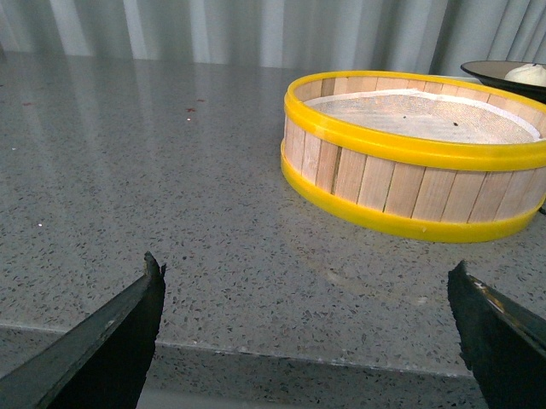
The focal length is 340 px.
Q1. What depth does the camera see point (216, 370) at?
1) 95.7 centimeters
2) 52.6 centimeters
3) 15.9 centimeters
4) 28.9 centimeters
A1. 3

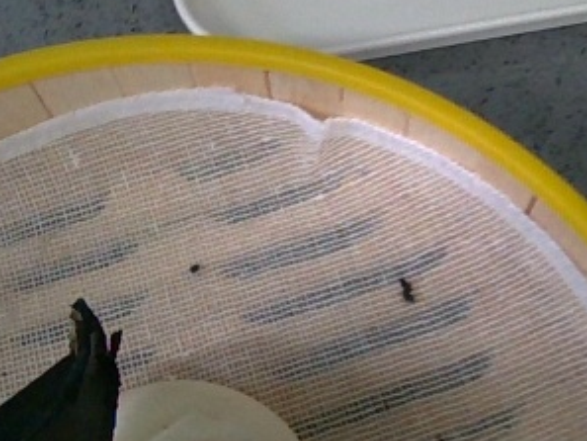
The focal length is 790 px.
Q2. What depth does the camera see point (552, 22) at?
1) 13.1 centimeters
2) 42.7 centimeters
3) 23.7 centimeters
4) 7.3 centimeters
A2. 3

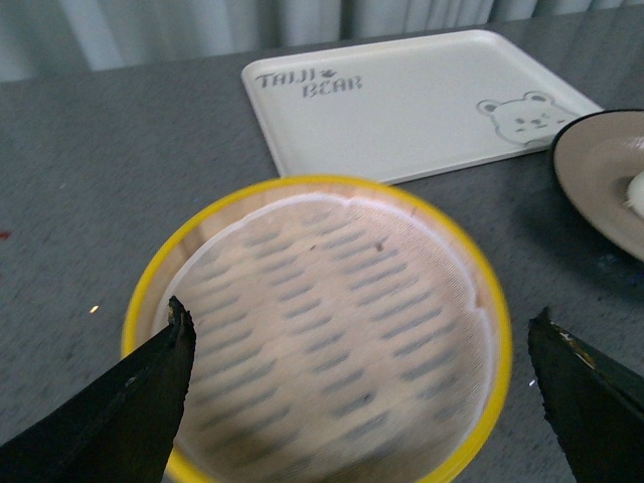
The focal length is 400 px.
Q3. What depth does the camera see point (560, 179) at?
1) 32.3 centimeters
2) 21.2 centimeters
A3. 1

